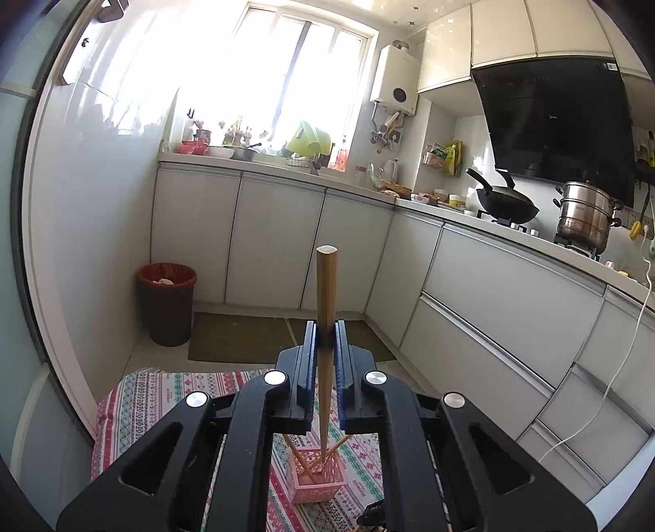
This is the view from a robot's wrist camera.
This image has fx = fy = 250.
(1) Which of these is closer to the viewer: the spot at (375, 286) or the spot at (130, 191)? Reply in plain English.
Solution: Should be the spot at (130, 191).
(2) the spot at (492, 234) vs the spot at (343, 454), which is further away
Reply in plain English.
Solution: The spot at (492, 234) sits farther back.
(3) Between the spot at (375, 286) and the spot at (476, 358), what's the distance? Reply in plain English.
Solution: Somewhere around 0.776 m.
(4) Please compute the straight-line distance between the spot at (130, 191) and the spot at (173, 198). Reply in plain English.
Solution: Somewhere around 0.310 m.
(5) What's the distance between the spot at (343, 454) and the spot at (250, 342)? Reply in plain English.
Solution: That's roughly 0.802 m.
